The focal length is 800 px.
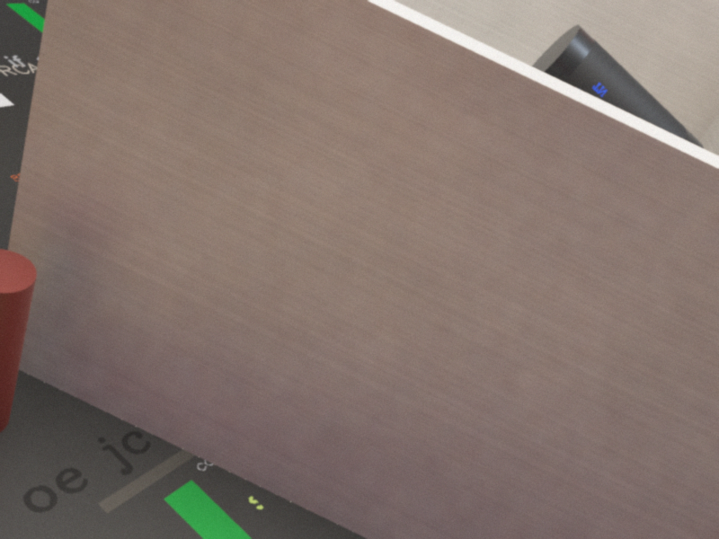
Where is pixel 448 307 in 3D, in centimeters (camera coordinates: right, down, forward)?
(3.3, 1.4, 29.4)

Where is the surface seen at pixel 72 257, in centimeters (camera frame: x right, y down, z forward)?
(-11.7, -0.5, 32.6)

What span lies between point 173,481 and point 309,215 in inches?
5.62

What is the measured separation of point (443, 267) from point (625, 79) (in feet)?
1.166

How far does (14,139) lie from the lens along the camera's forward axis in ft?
1.657

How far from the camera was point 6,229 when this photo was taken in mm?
437

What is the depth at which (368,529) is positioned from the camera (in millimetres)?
362

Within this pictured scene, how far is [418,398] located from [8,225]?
26.0 centimetres

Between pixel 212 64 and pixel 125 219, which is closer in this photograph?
pixel 212 64

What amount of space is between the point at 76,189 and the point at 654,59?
65.1 centimetres

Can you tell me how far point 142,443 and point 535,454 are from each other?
17.3 cm

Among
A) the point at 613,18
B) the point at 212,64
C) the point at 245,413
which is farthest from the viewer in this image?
the point at 613,18

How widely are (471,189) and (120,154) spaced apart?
13.0 centimetres

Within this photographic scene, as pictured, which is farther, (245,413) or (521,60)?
(521,60)

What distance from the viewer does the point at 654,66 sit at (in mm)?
794

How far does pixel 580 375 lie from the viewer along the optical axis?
0.294 m

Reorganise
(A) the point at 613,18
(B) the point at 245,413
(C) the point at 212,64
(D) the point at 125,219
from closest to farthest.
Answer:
(C) the point at 212,64 < (D) the point at 125,219 < (B) the point at 245,413 < (A) the point at 613,18

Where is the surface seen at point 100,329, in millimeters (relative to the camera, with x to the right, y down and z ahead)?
(-111, 26, 342)

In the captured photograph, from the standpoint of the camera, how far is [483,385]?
1.009 ft

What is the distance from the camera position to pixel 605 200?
0.852 feet

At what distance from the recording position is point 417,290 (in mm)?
294

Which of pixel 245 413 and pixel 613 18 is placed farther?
pixel 613 18

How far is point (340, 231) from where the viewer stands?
28.9cm
